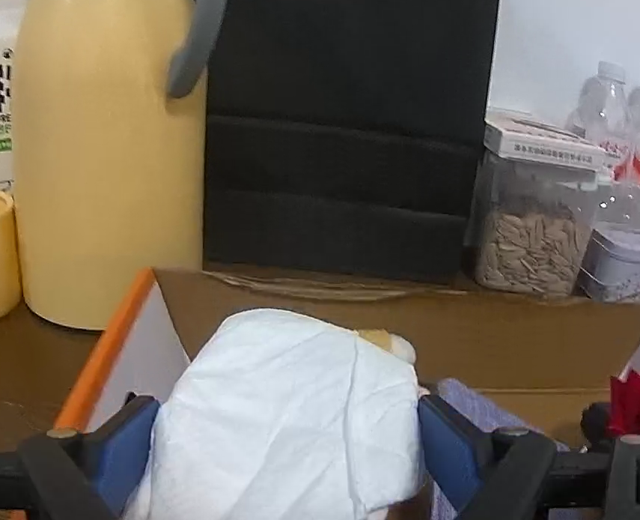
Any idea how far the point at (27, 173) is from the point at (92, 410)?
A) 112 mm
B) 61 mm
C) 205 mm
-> C) 205 mm
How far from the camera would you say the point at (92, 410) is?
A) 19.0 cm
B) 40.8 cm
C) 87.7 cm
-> A) 19.0 cm
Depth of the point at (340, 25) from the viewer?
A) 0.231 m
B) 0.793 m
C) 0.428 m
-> C) 0.428 m
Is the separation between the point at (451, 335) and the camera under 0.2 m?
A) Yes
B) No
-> B) No
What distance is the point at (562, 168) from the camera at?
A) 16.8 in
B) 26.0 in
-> A) 16.8 in
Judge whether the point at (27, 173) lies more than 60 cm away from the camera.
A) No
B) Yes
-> A) No
